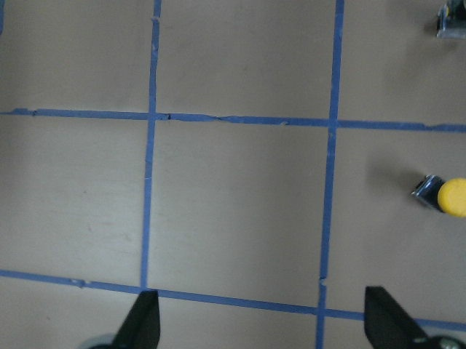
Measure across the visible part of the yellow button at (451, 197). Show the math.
Real span: about 3.5 cm
Edge pixels: (451, 179), (451, 214)
Span in the image = 214 - 179 = 35 px
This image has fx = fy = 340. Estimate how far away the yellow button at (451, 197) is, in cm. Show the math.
Depth = focal length * real span / span in the image = 340 * 3.5 / 35 = 34.0 cm
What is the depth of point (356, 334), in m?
0.424
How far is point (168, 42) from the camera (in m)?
0.455
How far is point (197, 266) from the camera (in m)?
0.454
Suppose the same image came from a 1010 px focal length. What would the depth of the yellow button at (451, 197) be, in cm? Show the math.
Depth = focal length * real span / span in the image = 1010 * 3.5 / 35 = 101.0 cm
